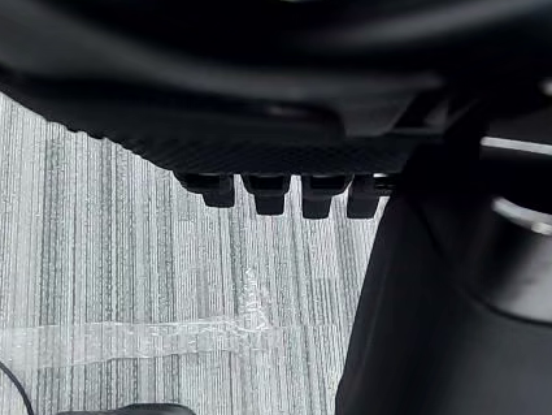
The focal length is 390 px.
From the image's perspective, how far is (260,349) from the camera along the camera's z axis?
0.571 meters

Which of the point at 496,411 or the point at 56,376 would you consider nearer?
the point at 496,411

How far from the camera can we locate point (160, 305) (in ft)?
1.857

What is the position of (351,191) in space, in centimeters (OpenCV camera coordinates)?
(2.1, -0.4, 10.9)

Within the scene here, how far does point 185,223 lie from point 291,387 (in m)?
0.302

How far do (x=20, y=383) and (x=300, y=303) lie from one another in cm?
39.9

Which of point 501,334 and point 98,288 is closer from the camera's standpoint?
point 501,334

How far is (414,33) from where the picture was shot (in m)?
0.042

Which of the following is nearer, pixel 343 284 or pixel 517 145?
pixel 517 145

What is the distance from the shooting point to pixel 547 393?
0.036 m

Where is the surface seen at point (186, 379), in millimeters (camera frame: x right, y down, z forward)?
(-130, 246, 537)

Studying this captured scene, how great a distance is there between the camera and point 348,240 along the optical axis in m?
0.663

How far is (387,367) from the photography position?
0.147 ft

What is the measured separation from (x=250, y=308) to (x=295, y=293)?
0.078m

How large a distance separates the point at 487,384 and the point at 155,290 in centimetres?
58.1

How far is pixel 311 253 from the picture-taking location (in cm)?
64.0

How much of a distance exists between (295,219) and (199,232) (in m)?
0.159

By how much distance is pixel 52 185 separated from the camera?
23.62 inches

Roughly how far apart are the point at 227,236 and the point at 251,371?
0.698ft

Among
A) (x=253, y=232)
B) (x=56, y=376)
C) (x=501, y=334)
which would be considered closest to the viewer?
(x=501, y=334)

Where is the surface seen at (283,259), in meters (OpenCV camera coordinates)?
(0.013, 0.085, 0.626)

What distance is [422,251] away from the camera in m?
0.042

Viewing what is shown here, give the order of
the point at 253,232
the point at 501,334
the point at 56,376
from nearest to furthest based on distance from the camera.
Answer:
the point at 501,334
the point at 56,376
the point at 253,232
